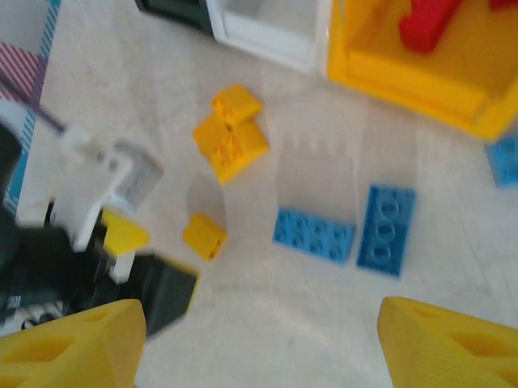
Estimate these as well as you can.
Which side of centre would the yellow-orange bin seen at (x=405, y=81) appear on in a copy of this photo wrongly mirrored left-to-right twice, right or left?

right

Tapping the yellow-orange bin seen at (x=405, y=81) on its right edge sends it which way, toward the centre or away from the centre of the image?

toward the centre

